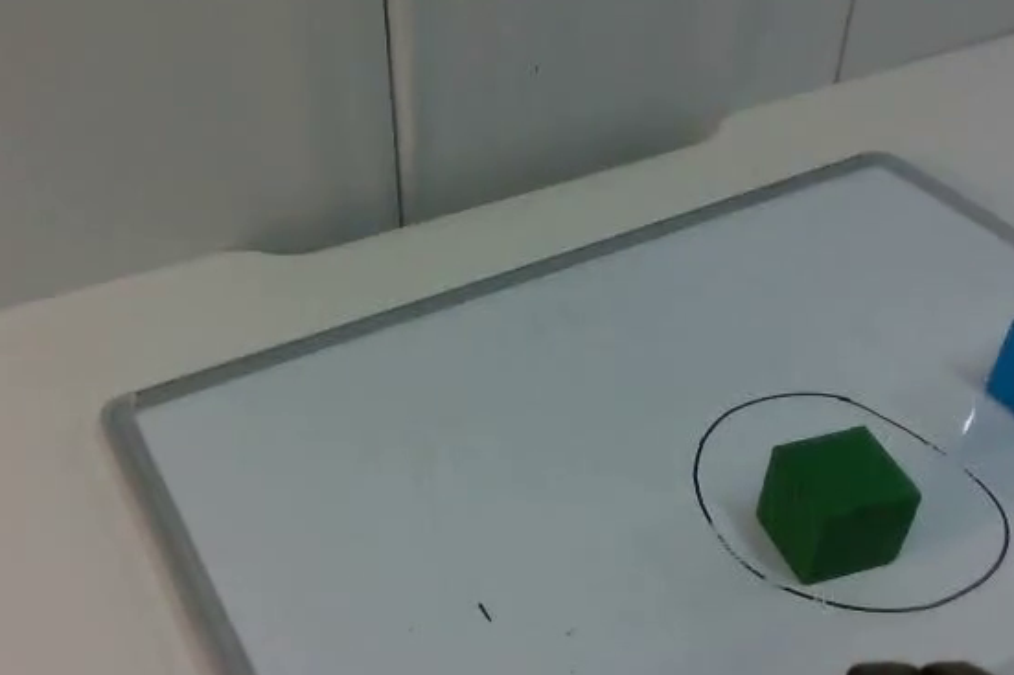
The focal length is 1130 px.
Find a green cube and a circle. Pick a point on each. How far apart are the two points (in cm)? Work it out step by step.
Green cube: pixel (838, 506), depth ≈ 51.4 cm
Circle: pixel (959, 536), depth ≈ 56.4 cm
Difference across the image ≈ 7.8 cm
Depth difference = 56.4 - 51.4 = 5.0 cm
Total distance = √(difference across the image² + depth difference²) = √(7.8² + 5.0²) = 9.3 cm
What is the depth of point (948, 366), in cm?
66.4
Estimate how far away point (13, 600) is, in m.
0.54
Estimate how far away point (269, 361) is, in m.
0.68
